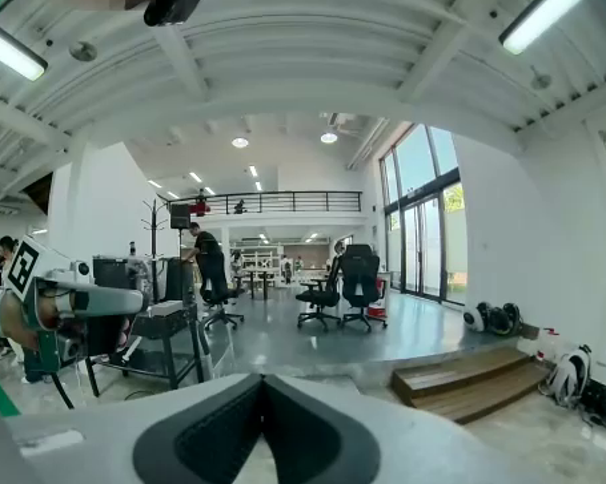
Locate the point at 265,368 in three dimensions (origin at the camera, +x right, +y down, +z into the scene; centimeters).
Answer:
(-28.4, 106.0, 145.1)

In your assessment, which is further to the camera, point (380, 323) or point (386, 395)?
point (380, 323)

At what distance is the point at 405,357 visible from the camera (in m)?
1.63

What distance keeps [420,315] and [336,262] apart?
1.70m

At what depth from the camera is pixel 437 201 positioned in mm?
3882

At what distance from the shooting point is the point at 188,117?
61.92 inches

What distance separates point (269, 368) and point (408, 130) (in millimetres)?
5507

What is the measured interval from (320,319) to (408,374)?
131.4cm

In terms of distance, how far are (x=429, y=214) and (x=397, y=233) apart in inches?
46.01

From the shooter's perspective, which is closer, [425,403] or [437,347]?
[425,403]

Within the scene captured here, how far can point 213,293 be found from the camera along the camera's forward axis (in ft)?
7.31

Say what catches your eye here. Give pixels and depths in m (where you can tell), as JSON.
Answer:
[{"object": "dark stand", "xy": [148, 323], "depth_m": 0.985}, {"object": "low wooden platform", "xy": [476, 378]}]

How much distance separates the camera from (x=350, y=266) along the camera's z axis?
243.7 centimetres

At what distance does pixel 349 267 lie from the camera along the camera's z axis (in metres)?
2.45

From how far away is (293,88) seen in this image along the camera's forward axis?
1539mm

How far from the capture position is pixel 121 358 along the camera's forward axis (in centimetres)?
103.9

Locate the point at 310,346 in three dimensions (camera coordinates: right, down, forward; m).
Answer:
(0.108, 1.055, 1.888)

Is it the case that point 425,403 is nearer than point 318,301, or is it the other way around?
point 425,403
